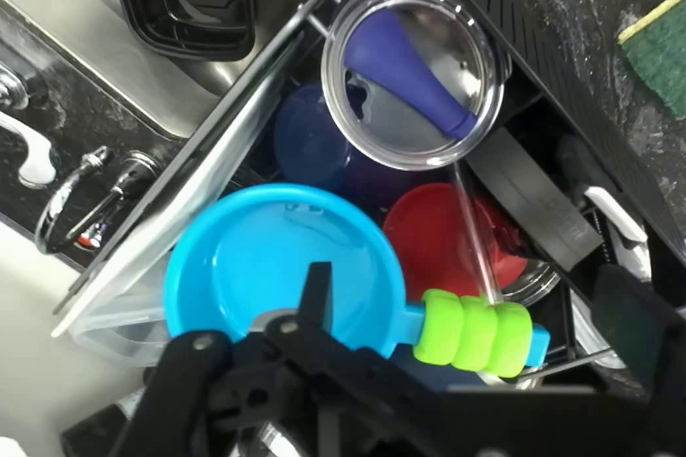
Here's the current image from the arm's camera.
which of the ribbed green handle and the red cup does the camera see from farther away
It's the red cup.
Determine whether the ribbed green handle is wider than 0.06 meters. Write 1 for yes and 0 for no.
0
Sanity check: how long is the ribbed green handle really? In m, please. Roughly is fine.
around 0.05 meters
Not the pixel distance, the real one: how far is the ribbed green handle at (473, 335) from the red cup at (437, 240)? In m, please. Roughly is fine.
It comes to 0.08 meters.
